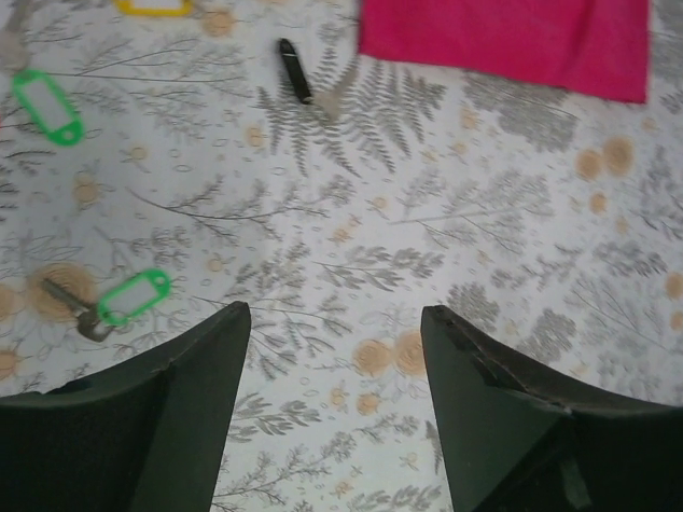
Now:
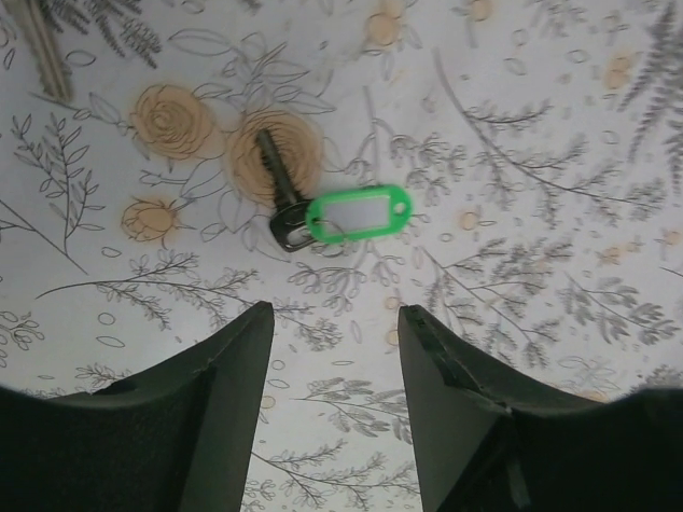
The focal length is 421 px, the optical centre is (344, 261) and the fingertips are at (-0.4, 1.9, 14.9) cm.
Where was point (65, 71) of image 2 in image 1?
out of view
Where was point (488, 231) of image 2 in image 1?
[234, 264]
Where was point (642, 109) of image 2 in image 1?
[288, 145]
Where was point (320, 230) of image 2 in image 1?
[113, 318]
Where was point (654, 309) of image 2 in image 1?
[409, 252]
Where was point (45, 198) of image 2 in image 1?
out of view
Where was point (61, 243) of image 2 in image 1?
out of view
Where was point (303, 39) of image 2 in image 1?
[41, 221]
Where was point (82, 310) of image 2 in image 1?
out of view
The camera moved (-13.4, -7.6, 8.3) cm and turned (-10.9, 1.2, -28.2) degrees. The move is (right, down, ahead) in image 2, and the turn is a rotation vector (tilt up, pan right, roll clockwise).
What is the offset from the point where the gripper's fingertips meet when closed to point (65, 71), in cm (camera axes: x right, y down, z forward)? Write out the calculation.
In image 1: out of view, so can't triangulate
Depth ≈ 14.2 cm
Right of the camera ≈ -9.6 cm
Down from the camera ≈ -6.5 cm
From the fingertips = (right, down, depth) - fingertips = (-9.6, -6.5, 14.2) - (-0.4, 1.9, 14.9) = (-9.2, -8.4, -0.7) cm
Between the fingers? no
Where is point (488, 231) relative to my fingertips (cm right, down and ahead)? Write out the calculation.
In image 1: (234, 264)
Lens distortion: small
Without the rotation = (234, 264) rotated by (10.9, -1.2, 28.2) degrees = (253, 129)
Shift in x = 253 - 488 = -235 px
Pixels from centre = 253 - 344 = -91 px
Depth = (focal length · move right - pixels from centre · move ahead) / shift = (421 · (-13.4) - (-91) · 8.3) / (-235) = (-5641.4 - (-755.3)) / (-235) = -4886.1 / (-235) = 20.8 cm
Right of the camera = (x - centre x) · depth / focal length = (488 - 344) · 20.8 / 421 = 7.1 cm
Down from the camera = (y - centre y) · depth / focal length = (231 - 261) · 20.8 / 421 = -1.5 cm
From the fingertips = (right, down, depth) - fingertips = (7.1, -1.5, 20.8) - (-0.4, 1.9, 14.9) = (7.5, -3.4, 5.9) cm
Between the fingers? no
